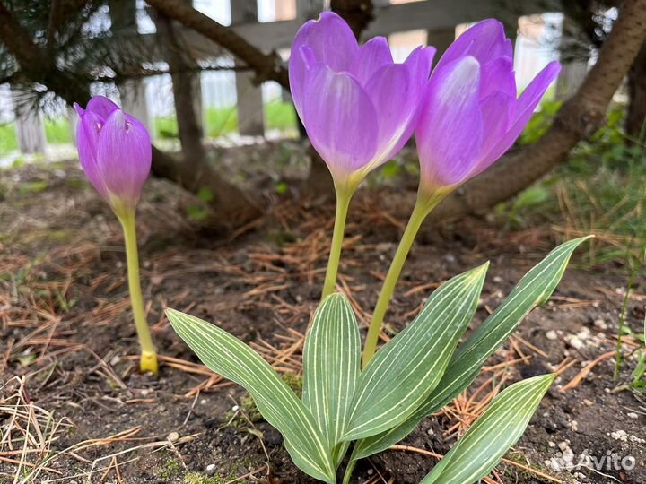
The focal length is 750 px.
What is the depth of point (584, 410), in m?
0.431
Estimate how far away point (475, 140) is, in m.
0.333
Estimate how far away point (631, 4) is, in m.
0.559
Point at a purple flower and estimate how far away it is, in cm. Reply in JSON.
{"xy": [353, 96], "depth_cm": 32.7}
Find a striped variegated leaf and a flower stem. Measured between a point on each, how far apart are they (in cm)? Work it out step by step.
Striped variegated leaf: pixel (482, 344), depth ≈ 35.7 cm
Flower stem: pixel (395, 272), depth ≈ 37.5 cm
Gap in the image plane ≈ 5.2 cm
Depth gap = 37.5 - 35.7 = 1.8 cm
Distance = sqrt(gap in the image plane^2 + depth gap^2) = sqrt(5.2^2 + 1.8^2) = 5.5 cm
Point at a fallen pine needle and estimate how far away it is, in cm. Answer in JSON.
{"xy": [587, 371], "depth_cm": 46.3}
